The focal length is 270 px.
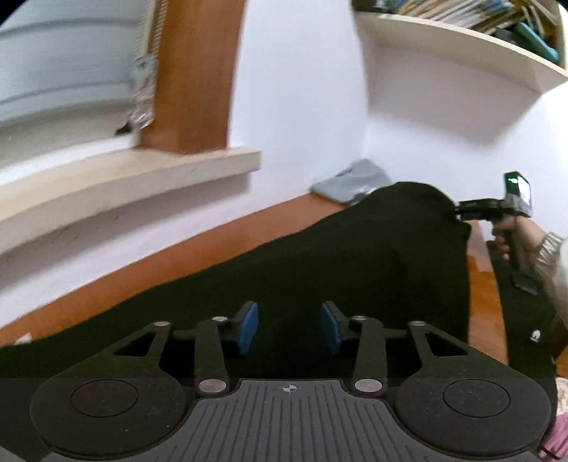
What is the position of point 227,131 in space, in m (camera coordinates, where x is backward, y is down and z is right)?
(-0.298, -0.135, -0.076)

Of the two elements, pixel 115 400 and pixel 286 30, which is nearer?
pixel 115 400

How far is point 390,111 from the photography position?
2.197ft

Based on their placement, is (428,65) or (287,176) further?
(428,65)

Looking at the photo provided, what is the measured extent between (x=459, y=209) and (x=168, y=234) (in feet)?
1.582

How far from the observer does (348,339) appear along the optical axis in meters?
0.089

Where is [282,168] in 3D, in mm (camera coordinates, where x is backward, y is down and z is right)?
(-449, -129, -14)

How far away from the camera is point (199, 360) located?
0.067 metres

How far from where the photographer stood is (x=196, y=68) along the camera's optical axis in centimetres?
22.1

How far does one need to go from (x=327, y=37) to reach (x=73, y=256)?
21.48 inches

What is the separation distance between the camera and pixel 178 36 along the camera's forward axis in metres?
0.198

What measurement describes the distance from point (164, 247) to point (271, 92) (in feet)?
0.877

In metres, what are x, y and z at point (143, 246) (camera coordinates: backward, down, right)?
(-0.269, 0.004, -0.166)

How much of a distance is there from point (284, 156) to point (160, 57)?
27.1 centimetres

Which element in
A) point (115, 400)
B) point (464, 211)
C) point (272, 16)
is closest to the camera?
point (115, 400)

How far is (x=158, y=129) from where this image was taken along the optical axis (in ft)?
0.851

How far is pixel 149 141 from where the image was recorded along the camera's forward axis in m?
0.276

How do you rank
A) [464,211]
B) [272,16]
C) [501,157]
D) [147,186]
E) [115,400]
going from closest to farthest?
[115,400] < [147,186] < [272,16] < [464,211] < [501,157]

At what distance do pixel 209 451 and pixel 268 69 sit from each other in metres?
0.410

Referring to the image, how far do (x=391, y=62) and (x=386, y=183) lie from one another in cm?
37.4

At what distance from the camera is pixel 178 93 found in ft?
0.756

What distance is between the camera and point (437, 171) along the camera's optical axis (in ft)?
2.175

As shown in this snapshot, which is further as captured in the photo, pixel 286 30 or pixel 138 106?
pixel 286 30
